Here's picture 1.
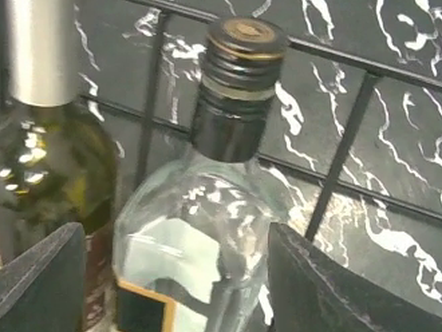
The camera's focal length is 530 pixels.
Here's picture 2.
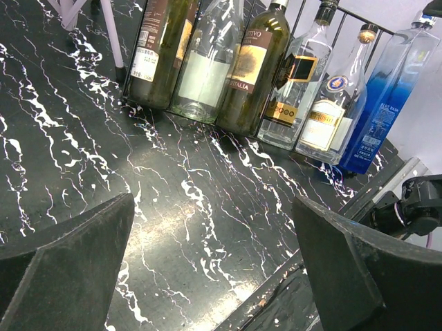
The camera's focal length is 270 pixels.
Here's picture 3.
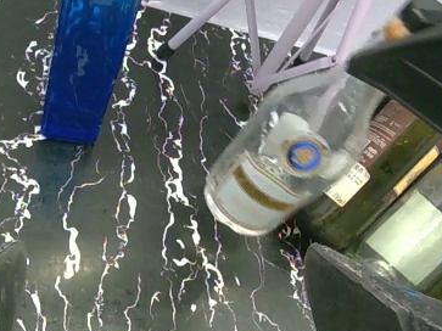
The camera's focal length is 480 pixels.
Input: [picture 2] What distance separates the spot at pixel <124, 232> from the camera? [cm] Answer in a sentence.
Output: The camera sees the spot at pixel <124, 232> at a depth of 13.3 cm.
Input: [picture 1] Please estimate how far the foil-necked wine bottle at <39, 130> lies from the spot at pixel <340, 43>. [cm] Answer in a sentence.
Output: The distance from the foil-necked wine bottle at <39, 130> to the spot at pixel <340, 43> is 26.6 cm.
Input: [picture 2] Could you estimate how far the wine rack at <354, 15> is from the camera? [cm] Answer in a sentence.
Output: The depth of the wine rack at <354, 15> is 50.3 cm.
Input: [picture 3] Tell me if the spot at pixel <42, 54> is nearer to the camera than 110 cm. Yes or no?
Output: yes
